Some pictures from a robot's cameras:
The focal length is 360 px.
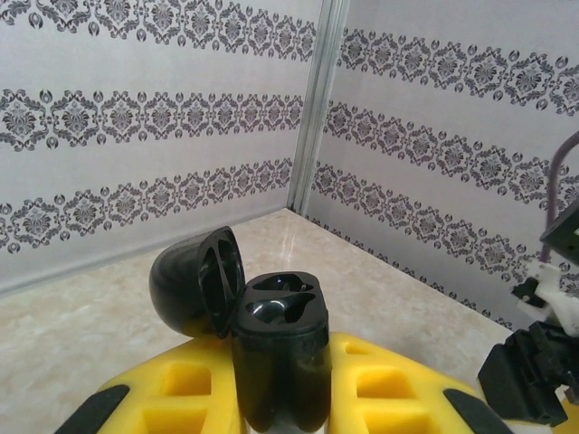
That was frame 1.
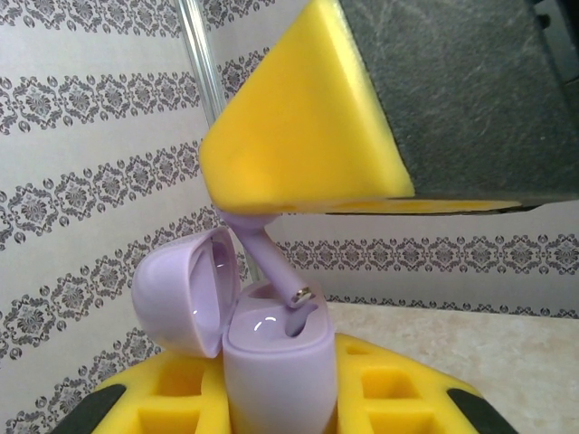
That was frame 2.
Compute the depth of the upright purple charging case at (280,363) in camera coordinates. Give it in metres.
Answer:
0.063 m
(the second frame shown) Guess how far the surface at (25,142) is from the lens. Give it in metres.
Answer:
0.469 m
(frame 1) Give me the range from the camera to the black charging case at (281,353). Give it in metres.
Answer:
0.063 m
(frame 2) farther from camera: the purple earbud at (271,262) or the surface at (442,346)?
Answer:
the surface at (442,346)
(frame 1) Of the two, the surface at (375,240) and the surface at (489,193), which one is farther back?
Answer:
the surface at (375,240)
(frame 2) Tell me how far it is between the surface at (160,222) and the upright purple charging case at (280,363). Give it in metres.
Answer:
0.626 m
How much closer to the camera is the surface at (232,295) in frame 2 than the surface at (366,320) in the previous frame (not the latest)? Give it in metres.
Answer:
0.417 m
